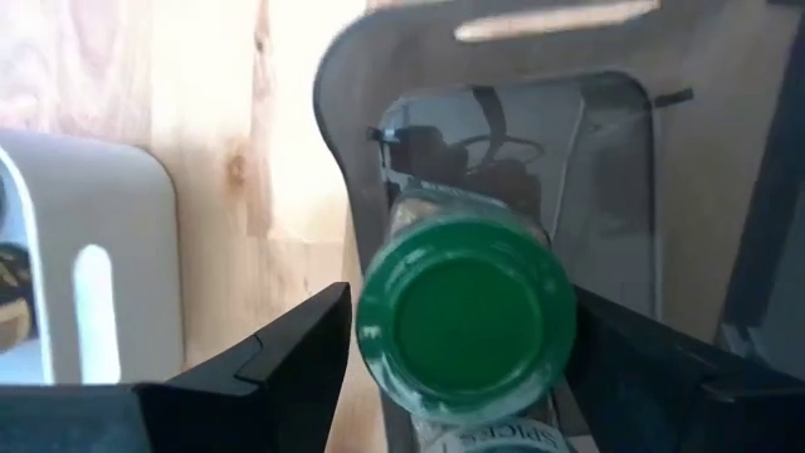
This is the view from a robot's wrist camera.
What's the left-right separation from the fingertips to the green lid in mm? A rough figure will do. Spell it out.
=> One millimetre right
